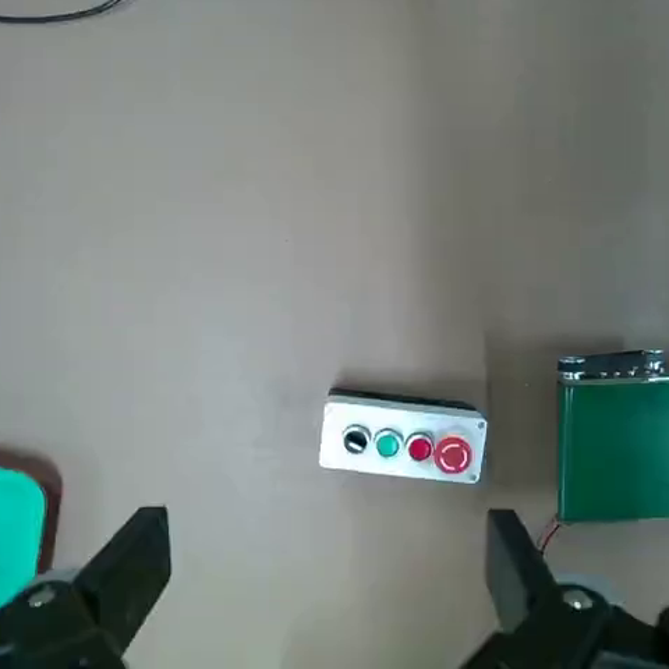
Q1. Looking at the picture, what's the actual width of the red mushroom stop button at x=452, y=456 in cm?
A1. ~3.8 cm

